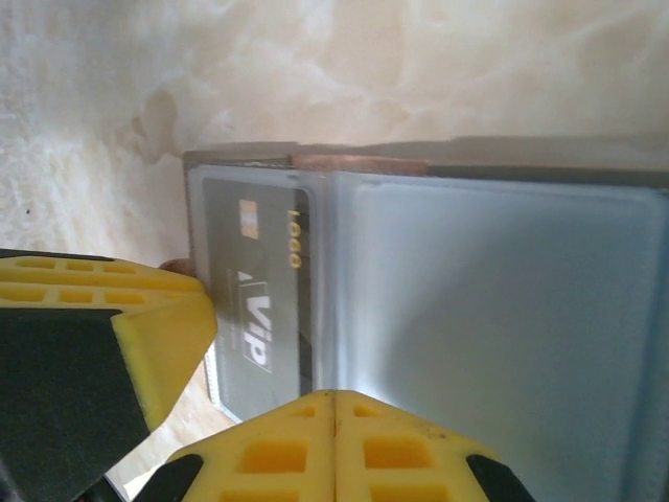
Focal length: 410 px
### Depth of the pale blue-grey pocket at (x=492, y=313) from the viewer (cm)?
8.3 centimetres from the camera.

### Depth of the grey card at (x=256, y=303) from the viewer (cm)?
13.2 centimetres from the camera.

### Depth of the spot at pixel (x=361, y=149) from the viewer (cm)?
9.9 centimetres from the camera.

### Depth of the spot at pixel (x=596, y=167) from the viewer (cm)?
6.8 centimetres from the camera.

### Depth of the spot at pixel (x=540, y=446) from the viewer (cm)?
8.2 centimetres from the camera.

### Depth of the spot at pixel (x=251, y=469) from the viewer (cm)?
7.1 centimetres from the camera.

